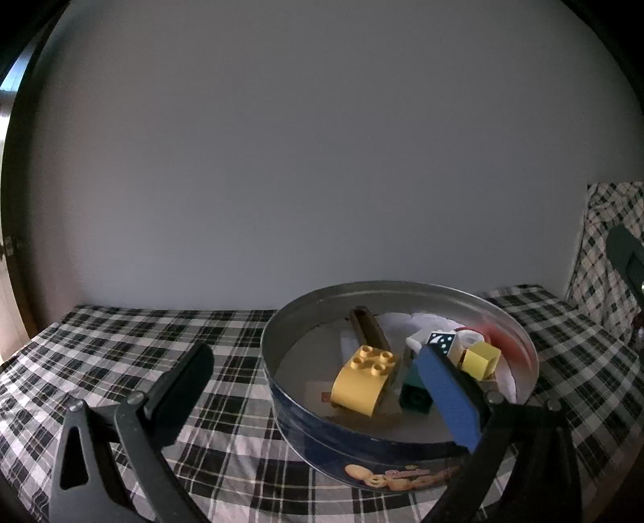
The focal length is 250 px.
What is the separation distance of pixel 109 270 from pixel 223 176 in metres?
0.33

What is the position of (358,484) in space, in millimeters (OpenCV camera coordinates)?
(29, 139, 117)

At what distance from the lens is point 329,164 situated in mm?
338

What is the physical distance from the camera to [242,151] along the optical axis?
331 millimetres

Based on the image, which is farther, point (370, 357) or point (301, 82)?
point (301, 82)

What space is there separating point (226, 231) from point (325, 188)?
0.17 m

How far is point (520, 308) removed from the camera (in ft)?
1.11

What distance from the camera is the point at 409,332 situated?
308 millimetres

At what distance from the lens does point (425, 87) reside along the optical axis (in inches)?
11.16

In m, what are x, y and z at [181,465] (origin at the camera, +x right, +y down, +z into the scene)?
(-0.107, 0.152, 0.131)

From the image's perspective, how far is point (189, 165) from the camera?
335mm

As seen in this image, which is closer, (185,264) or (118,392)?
(118,392)

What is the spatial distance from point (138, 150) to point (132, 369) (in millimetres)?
369

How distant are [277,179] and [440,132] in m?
0.28

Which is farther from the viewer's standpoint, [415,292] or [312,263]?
[312,263]

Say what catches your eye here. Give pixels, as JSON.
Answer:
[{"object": "teal block", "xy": [416, 396]}]

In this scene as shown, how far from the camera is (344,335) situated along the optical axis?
1.007 ft

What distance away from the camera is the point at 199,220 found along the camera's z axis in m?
0.36
